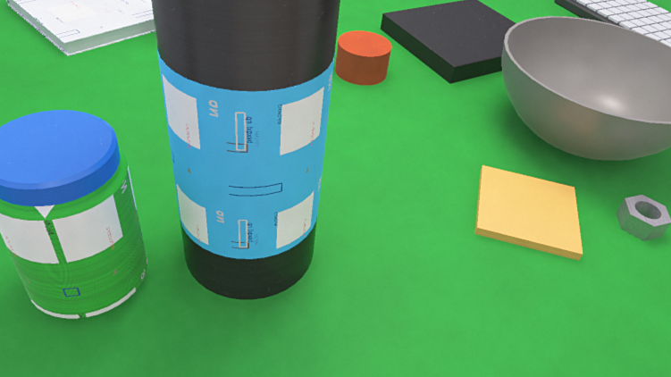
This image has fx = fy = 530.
**Which object, the book at [88, 9] or the spot at [192, 191], has more distance to the camera?**
The book at [88, 9]

**Camera-wise, the cylinder at [363, 57] or the nut at [640, 222], which is closer?**
The nut

**Distance between the cylinder at [363, 57] and the box at [451, 37] please**
5.3 inches

